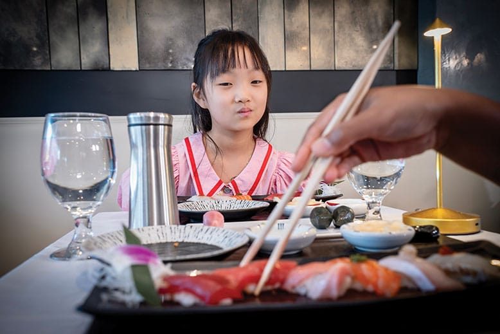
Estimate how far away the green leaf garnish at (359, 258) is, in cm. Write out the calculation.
Edges: (349, 258), (368, 258)
True span ≈ 2.2 cm
Span in pixels = 368 - 349 = 19 px
Focal length ≈ 400 px
Depth = focal length * true span / span in pixels = 400 * 2.2 / 19 = 46.3 cm
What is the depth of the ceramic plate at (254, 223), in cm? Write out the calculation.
Edges: (188, 224), (340, 237)
True span ≈ 35.0 cm
Span in pixels = sqrt((340 - 188)^2 + (237 - 224)^2) = 153 px
Depth = focal length * true span / span in pixels = 400 * 35.0 / 153 = 91.5 cm
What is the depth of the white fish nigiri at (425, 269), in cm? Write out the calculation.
Edges: (404, 245), (460, 289)
True span ≈ 7.5 cm
Span in pixels = sqrt((460 - 404)^2 + (289 - 245)^2) = 71 px
Depth = focal length * true span / span in pixels = 400 * 7.5 / 71 = 42.3 cm
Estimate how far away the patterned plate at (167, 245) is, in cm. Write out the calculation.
Edges: (83, 246), (249, 240)
True span ≈ 28.5 cm
Span in pixels = sqrt((249 - 83)^2 + (246 - 240)^2) = 166 px
Depth = focal length * true span / span in pixels = 400 * 28.5 / 166 = 68.7 cm
